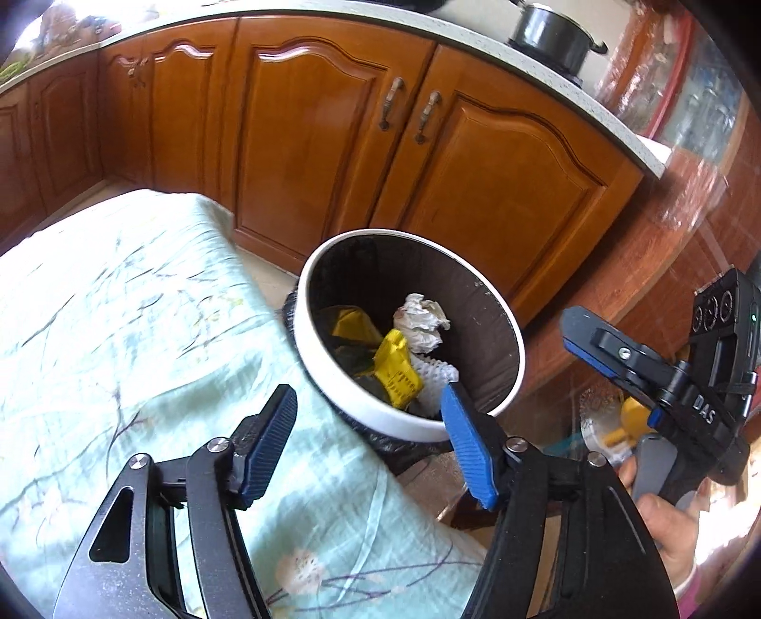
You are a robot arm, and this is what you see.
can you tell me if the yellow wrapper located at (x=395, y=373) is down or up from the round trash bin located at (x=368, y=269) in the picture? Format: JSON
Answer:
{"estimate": "down"}
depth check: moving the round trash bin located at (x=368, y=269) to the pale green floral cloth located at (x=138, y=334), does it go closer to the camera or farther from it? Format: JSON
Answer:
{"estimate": "closer"}
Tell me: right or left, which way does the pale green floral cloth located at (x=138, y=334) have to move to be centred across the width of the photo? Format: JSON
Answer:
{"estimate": "right"}
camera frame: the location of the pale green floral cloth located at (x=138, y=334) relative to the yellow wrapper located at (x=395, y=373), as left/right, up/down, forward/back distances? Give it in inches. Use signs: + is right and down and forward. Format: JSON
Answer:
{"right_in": -7.5, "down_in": -1.1, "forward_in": -1.7}
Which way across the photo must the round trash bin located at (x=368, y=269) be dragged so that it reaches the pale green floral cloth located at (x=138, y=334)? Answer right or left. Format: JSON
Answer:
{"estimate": "left"}
